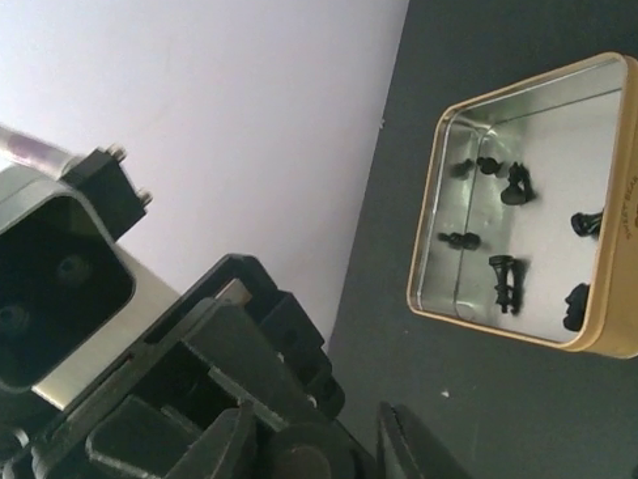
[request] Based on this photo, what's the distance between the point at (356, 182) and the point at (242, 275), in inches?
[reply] around 23.8 inches
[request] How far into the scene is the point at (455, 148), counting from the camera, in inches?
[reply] around 18.5 inches
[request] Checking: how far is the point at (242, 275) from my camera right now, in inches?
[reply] around 7.0 inches
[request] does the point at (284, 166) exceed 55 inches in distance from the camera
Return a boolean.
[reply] false
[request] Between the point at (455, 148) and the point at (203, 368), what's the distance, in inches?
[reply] around 14.8 inches
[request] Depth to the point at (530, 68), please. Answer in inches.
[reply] around 17.7 inches
